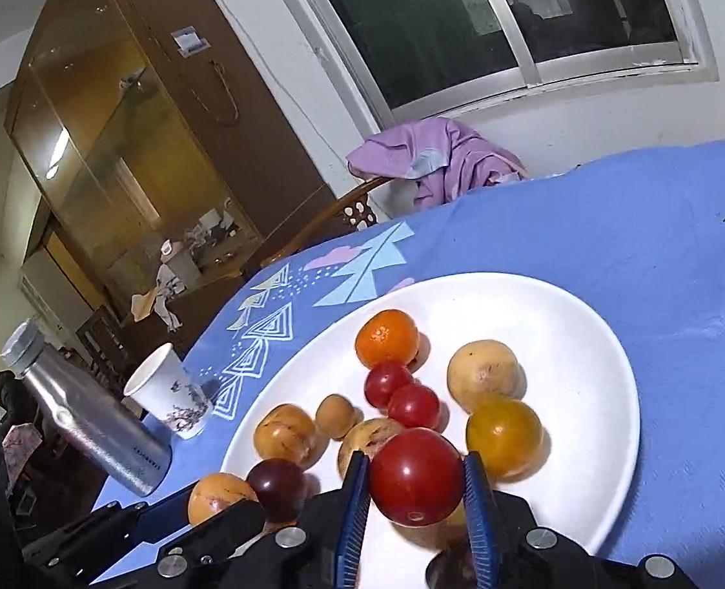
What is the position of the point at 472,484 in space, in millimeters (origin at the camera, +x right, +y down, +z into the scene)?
(29, 51, 95)

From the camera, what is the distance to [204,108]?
1046 millimetres

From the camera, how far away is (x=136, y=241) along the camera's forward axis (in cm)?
153.3

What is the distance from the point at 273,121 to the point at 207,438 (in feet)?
3.96

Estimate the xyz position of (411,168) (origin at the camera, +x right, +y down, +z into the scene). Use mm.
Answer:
(121, -337, 1018)

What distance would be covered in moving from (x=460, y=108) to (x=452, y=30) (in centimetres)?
29.2

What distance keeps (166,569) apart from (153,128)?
1343mm

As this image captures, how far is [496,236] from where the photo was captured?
0.36m

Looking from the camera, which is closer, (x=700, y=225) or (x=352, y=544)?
(x=352, y=544)

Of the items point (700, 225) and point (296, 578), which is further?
point (700, 225)

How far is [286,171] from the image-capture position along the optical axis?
1319mm

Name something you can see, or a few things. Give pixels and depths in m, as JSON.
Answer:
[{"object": "red tomato", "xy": [415, 474], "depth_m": 0.101}]

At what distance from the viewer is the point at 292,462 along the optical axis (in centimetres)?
22.0

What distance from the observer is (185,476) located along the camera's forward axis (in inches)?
13.03

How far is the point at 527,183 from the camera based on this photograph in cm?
42.2

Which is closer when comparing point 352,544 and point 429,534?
point 352,544

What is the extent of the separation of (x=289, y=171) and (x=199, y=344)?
905mm

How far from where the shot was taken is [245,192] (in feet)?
3.80
